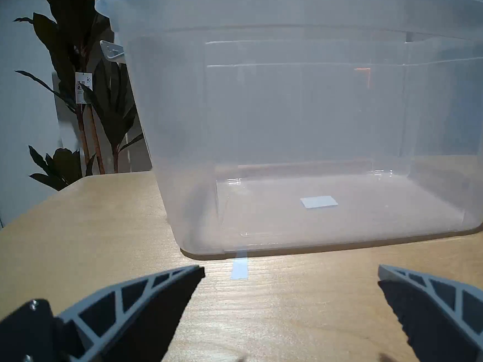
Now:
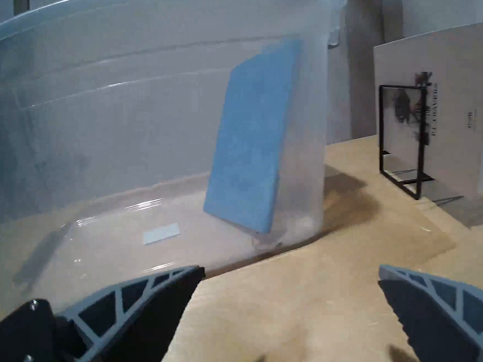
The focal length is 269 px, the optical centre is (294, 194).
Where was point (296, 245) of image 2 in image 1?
[461, 234]
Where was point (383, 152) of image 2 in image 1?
out of view
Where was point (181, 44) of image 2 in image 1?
[442, 32]
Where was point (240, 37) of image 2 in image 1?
[482, 37]
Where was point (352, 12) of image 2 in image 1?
hidden
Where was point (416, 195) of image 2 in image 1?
out of view
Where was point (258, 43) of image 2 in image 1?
out of view
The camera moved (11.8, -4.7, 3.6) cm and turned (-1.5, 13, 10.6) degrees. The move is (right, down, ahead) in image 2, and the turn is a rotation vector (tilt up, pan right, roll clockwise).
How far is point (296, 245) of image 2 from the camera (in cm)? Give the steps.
Match in image 1: (461, 234)
Lens distortion: too large to triangulate
Depth by eye ≈ 28.0 cm
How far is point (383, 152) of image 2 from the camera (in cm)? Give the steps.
Match in image 1: out of view, so can't triangulate
Depth by eye ≈ 43.3 cm
